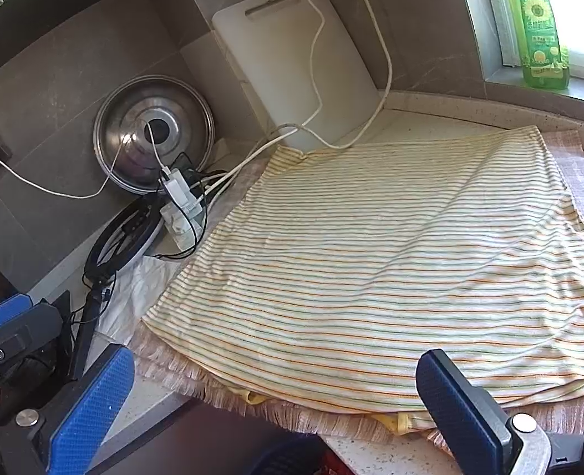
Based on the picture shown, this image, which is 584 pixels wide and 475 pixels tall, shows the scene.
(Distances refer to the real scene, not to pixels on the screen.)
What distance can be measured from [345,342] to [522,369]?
0.162 meters

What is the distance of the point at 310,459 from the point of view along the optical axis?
52.7 centimetres

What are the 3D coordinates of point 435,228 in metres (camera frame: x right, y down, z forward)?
(0.165, -0.011, 0.372)

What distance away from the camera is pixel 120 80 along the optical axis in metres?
0.672

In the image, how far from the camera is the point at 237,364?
0.347 meters

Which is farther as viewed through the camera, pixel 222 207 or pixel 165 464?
pixel 222 207

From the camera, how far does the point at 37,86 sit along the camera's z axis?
0.560 meters

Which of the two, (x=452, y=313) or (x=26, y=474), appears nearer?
(x=26, y=474)

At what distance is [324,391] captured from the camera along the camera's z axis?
282 millimetres

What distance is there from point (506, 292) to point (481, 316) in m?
0.036

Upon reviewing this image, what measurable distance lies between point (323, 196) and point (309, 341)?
261 mm

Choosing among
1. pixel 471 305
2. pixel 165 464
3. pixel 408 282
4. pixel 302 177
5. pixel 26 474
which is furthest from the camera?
pixel 302 177

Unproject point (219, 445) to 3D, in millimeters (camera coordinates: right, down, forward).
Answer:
(-113, 337, 474)

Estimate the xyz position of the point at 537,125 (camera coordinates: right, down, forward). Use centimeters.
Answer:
(40.3, -18.3, 43.0)

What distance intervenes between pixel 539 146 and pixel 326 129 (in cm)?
41.0

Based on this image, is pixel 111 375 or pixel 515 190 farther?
pixel 515 190

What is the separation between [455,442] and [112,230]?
79.5 cm

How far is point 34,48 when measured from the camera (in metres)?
0.527

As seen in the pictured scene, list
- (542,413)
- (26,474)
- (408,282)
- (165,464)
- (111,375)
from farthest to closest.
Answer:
(165,464) → (408,282) → (542,413) → (111,375) → (26,474)

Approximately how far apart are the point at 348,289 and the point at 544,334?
21.0 centimetres

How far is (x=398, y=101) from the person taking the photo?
67.4 centimetres

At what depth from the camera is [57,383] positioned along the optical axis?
1.375 feet

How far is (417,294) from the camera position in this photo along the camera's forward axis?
0.312 meters
